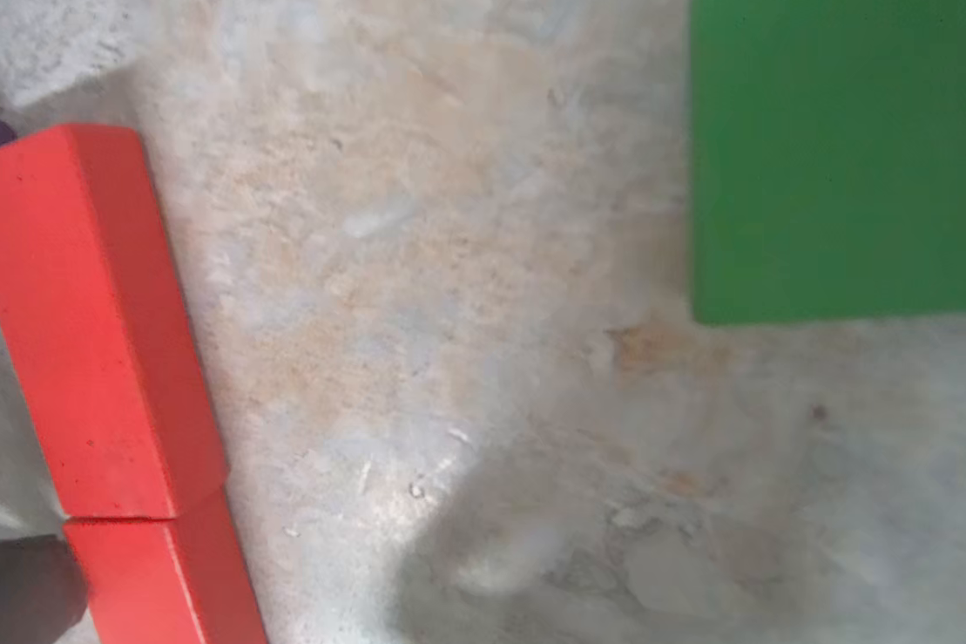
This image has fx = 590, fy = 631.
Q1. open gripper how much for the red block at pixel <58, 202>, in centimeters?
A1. approximately 3.1 centimetres

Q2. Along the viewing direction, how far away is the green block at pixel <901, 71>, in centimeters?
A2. approximately 5.0 centimetres

